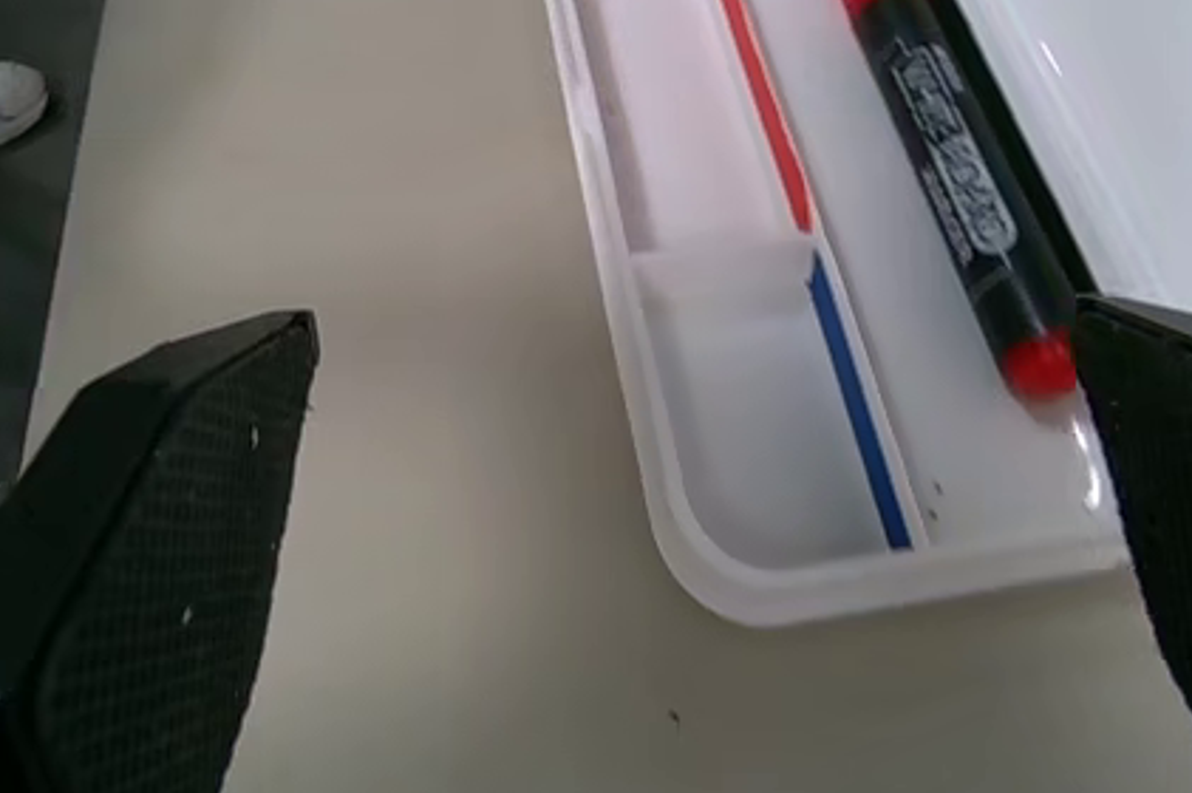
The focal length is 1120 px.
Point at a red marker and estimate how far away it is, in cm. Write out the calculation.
Pixel: (1015, 287)
Endpoints: (916, 169), (994, 136)
Span in pixels = sqrt((994 - 916)**2 + (169 - 136)**2) = 85 px
Real span ~ 1.6 cm
Distance = focal length * real span / span in pixels = 1120 * 1.6 / 85 = 21.1 cm
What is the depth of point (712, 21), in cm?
26.1
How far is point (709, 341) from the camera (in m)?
0.21
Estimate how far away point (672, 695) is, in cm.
16.9
